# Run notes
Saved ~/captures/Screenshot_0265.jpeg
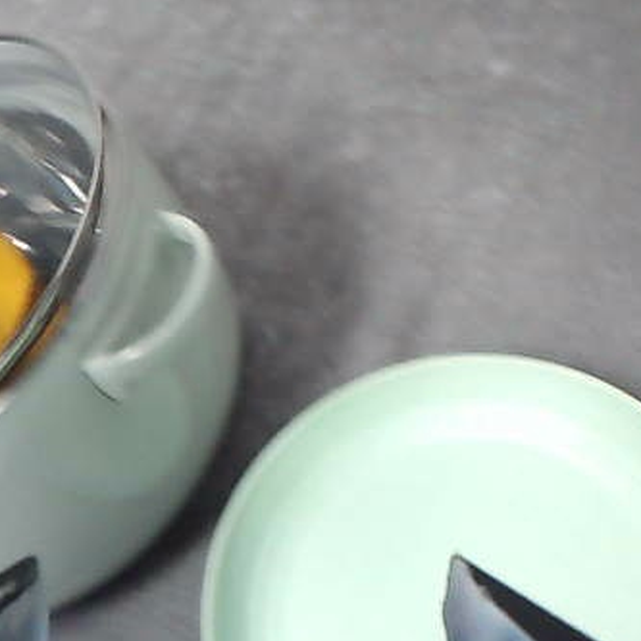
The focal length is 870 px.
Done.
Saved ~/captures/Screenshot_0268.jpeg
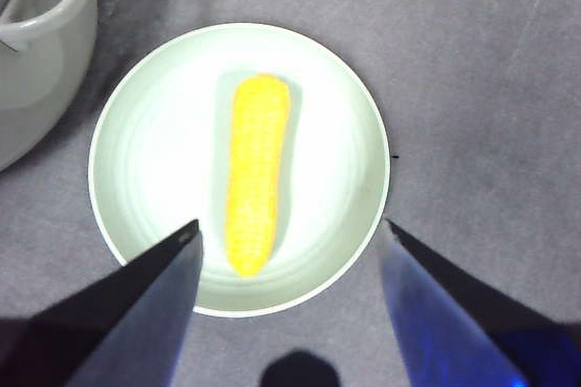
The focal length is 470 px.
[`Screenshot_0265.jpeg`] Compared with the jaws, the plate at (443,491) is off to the right.
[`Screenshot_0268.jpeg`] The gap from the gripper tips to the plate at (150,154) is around 0.227 metres.
